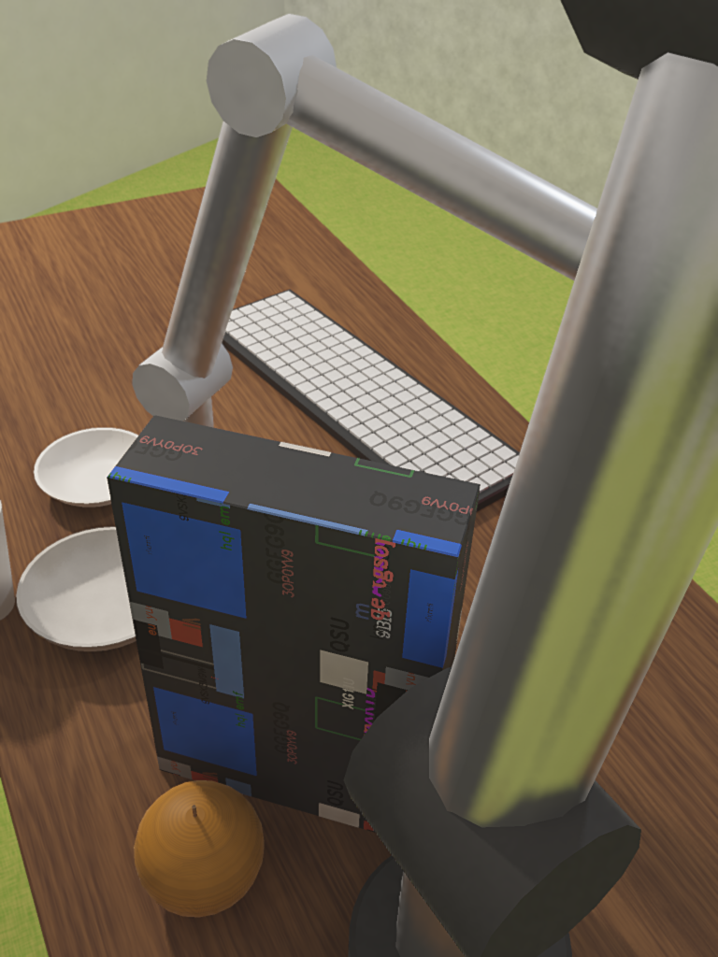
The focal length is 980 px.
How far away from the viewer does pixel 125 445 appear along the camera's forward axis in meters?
0.976

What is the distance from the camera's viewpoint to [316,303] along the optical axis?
1227 millimetres

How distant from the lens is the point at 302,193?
3393 mm

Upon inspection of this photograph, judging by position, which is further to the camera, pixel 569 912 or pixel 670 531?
pixel 569 912

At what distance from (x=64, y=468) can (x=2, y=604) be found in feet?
0.610

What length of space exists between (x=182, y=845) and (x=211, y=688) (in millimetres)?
96

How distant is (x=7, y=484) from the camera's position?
0.950 meters

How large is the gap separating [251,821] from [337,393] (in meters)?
0.533

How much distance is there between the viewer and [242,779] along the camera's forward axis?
0.690 meters

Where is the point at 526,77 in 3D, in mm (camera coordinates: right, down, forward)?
(562, -1345, 3275)

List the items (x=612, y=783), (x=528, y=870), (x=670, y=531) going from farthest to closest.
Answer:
(x=612, y=783) → (x=528, y=870) → (x=670, y=531)

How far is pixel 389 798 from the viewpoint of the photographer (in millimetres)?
483

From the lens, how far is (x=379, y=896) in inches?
24.14

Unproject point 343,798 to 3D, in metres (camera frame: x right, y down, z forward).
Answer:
(-0.011, 0.219, 0.667)

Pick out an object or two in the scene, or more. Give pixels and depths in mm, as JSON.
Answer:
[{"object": "bowl", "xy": [78, 593], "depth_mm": 839}, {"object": "keyboard", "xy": [365, 395], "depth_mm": 1051}]

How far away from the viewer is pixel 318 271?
50.73 inches

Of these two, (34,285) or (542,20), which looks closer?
(34,285)
